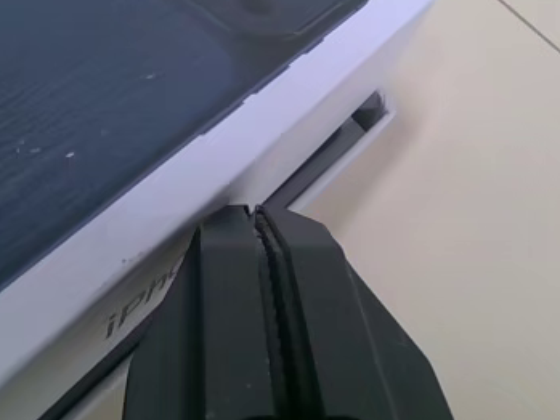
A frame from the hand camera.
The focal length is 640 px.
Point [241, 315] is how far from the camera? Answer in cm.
Around 6.7 cm

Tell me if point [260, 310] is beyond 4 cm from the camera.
Yes

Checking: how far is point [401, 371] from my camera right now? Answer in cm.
Around 6.7 cm

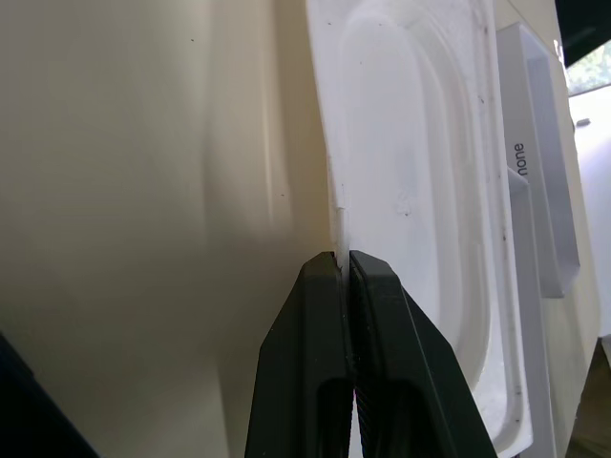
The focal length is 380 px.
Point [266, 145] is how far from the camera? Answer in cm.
Around 10.9 cm

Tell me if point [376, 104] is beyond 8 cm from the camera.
Yes

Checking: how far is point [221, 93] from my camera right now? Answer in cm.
Around 10.1 cm

